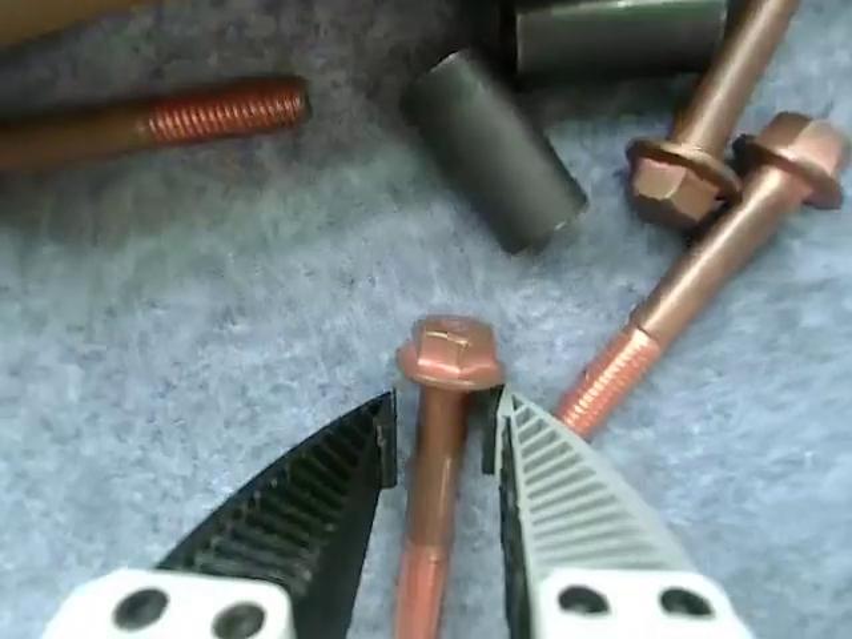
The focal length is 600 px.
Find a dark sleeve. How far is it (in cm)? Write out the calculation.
Location: (493, 149)
Edge pixels: (428, 71), (554, 233)
Span in pixels = √((554 − 428)² + (233 − 71)²) = 205 px
True span ≈ 3.1 cm
Distance = focal length × true span / span in pixels = 600 × 3.1 / 205 = 9.1 cm
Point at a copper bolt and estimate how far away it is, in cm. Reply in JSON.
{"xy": [442, 441], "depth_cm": 11.0}
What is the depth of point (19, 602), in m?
0.128
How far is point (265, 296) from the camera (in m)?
0.113
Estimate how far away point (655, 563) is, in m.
0.081
